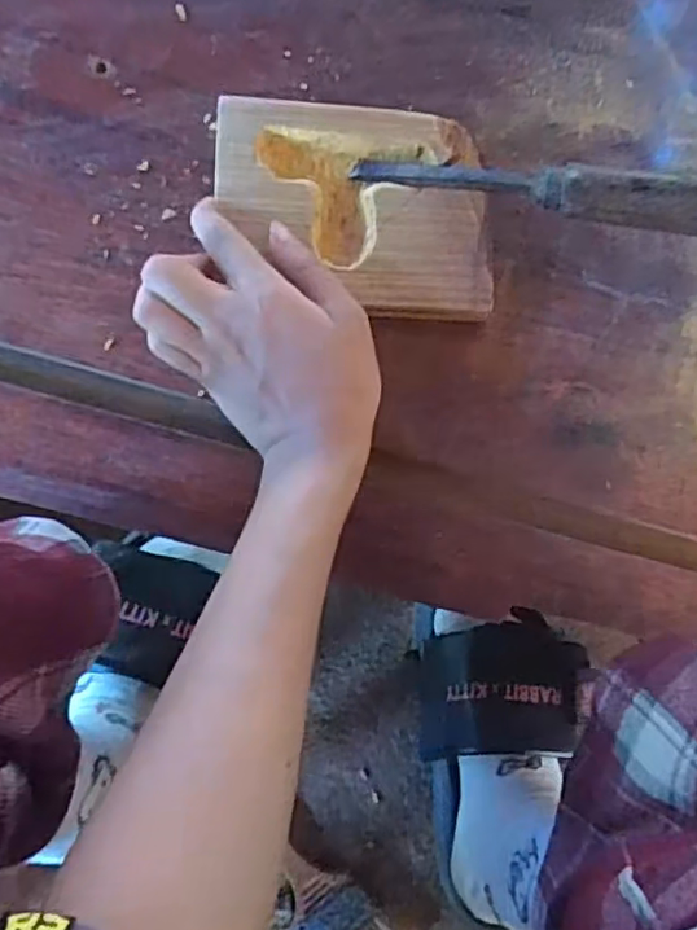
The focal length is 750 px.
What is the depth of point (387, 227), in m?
0.381
